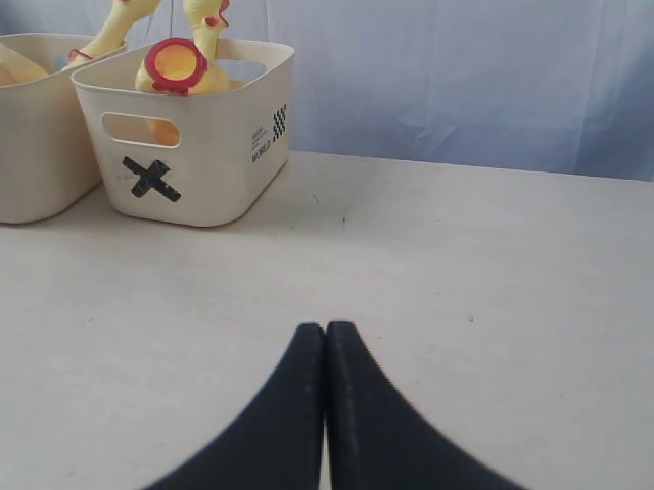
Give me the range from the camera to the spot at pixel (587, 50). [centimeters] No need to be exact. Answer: About 68 centimeters
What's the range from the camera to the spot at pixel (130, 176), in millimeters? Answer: About 498 millimeters
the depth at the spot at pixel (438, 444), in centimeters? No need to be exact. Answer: About 7 centimeters
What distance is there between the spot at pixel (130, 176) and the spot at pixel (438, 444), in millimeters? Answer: About 483 millimeters
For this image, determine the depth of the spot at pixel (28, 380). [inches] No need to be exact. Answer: About 14 inches
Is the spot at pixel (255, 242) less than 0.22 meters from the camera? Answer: Nope
